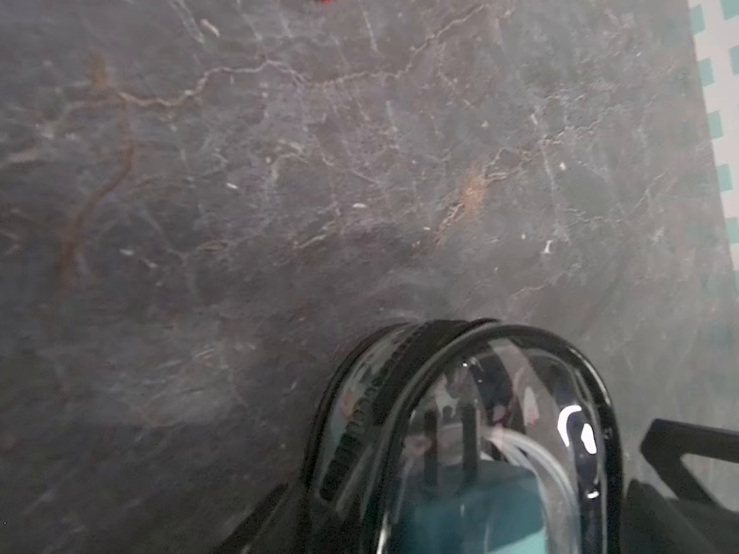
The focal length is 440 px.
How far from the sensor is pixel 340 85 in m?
0.14

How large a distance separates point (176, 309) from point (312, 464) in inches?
1.94

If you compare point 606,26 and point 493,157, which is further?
point 606,26

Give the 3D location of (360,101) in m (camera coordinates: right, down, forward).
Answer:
(-0.002, -0.053, 0.144)

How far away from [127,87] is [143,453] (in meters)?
0.07

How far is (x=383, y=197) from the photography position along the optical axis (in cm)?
14.6

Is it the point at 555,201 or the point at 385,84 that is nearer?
the point at 385,84

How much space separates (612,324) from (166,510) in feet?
0.73

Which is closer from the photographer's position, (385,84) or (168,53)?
(168,53)

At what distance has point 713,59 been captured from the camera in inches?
17.35

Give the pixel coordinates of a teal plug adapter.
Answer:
[465, 550]

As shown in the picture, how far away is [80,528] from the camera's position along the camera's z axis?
97 mm

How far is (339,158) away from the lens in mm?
138

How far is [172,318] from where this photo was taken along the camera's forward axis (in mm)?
109

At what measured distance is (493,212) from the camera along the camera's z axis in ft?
0.58

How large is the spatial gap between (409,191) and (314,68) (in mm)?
46

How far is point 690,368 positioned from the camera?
30.2cm

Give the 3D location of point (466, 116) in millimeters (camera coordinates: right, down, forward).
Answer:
(40, -62, 174)
